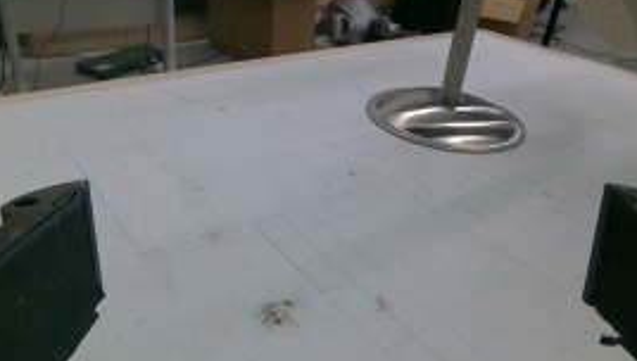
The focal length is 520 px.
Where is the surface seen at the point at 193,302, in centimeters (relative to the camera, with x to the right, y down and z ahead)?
(-6.4, 6.3, 26.1)

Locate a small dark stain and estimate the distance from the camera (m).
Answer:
(279, 312), 0.263 m

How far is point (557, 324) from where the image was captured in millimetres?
278

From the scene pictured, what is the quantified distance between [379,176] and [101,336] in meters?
0.232

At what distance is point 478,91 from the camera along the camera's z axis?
1.954 ft

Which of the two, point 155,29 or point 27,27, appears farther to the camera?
point 155,29

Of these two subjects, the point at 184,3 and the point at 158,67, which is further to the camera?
the point at 184,3

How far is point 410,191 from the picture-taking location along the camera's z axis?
38.3cm

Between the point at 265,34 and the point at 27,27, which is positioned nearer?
the point at 27,27

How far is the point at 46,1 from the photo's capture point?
180.0 centimetres

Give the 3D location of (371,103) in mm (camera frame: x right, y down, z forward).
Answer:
(53, -77, 520)

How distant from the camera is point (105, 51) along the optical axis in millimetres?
2475

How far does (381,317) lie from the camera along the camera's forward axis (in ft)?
0.879

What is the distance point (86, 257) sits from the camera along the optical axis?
81 mm

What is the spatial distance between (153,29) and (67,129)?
7.333 feet

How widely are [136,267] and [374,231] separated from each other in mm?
147

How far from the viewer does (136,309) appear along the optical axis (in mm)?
253

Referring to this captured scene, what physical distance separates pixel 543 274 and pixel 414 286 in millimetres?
83
